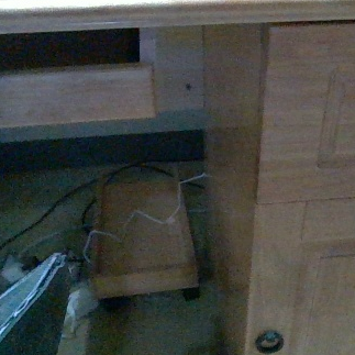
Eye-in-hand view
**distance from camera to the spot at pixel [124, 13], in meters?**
0.355 meters

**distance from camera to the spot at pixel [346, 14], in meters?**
0.365 meters

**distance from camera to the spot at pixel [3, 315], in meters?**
0.079 meters

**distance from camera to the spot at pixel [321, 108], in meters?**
0.421 meters

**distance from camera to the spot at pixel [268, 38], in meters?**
0.381 meters

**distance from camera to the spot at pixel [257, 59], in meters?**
0.419 meters

